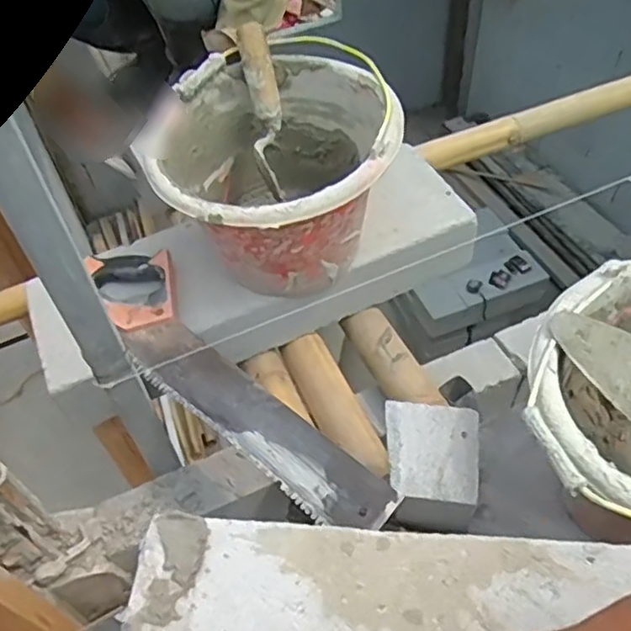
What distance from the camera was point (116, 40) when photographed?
1.207 m

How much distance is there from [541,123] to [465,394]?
56.8 centimetres

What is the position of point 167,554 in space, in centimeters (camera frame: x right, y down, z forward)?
(-10.7, 17.3, 45.9)

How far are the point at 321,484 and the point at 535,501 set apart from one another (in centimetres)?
23.0

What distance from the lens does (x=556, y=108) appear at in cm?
111.9

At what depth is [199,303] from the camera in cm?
84.0

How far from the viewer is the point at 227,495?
32.17 inches

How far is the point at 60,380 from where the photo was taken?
76.4cm

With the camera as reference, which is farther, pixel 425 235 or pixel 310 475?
pixel 425 235

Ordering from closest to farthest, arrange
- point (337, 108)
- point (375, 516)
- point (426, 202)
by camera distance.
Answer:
point (375, 516) → point (337, 108) → point (426, 202)

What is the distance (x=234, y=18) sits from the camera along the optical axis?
0.991 metres

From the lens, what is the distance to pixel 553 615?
41.7cm

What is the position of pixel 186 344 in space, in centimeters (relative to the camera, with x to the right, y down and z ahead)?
(-15.2, 3.4, 74.8)

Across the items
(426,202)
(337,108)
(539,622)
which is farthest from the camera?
(426,202)

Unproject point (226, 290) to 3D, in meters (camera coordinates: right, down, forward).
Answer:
(-0.120, -0.033, 0.856)

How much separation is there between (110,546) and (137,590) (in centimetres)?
37.5

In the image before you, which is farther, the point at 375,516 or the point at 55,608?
the point at 55,608

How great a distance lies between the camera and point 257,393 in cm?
69.8

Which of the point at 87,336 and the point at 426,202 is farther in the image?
the point at 426,202

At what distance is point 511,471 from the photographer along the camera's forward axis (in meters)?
0.689

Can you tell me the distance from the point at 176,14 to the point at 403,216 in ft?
1.601

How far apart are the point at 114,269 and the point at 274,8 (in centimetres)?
50.9

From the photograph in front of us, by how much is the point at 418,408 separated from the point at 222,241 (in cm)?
29.4
